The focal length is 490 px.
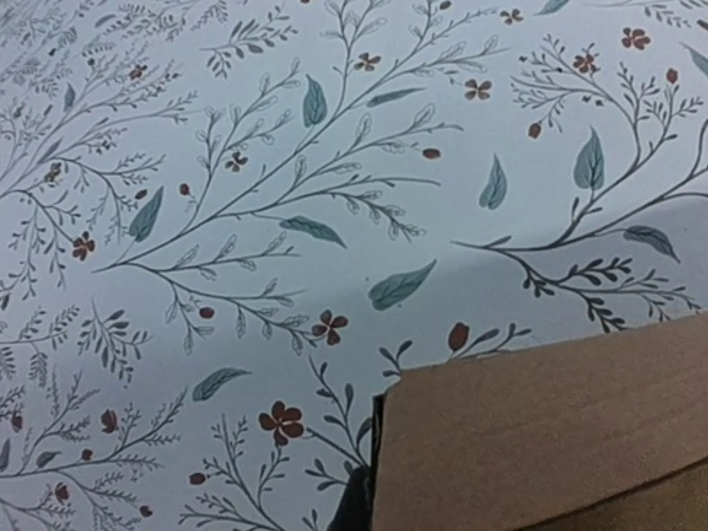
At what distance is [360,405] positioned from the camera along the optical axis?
0.196m

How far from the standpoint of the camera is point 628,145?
0.196m

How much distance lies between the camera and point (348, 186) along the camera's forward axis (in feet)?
0.748

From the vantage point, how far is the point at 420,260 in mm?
208

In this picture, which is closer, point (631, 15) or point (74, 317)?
point (631, 15)

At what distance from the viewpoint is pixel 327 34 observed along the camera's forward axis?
0.862ft

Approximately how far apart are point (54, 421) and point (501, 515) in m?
0.260

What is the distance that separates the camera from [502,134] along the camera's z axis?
21.5 centimetres

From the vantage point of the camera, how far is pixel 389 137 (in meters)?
0.230

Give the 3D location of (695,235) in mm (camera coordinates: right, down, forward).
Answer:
(146, -11, 176)

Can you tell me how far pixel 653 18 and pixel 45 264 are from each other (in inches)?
15.21

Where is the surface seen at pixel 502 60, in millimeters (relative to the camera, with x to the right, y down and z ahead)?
(75, -103, 227)

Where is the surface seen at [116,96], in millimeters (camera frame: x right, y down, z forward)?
(-164, -113, 299)

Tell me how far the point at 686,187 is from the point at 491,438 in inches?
6.74

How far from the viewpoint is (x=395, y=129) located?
0.756 feet

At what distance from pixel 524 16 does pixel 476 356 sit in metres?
0.180

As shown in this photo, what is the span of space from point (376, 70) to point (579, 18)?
115 mm

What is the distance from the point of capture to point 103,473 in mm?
218

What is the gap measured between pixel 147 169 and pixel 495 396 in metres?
0.243

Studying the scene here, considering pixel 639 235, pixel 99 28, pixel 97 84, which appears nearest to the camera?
pixel 639 235

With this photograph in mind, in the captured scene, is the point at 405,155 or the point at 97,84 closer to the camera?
the point at 405,155

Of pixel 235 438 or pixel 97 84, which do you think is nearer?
pixel 235 438

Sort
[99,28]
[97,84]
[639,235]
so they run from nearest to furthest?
[639,235] → [97,84] → [99,28]
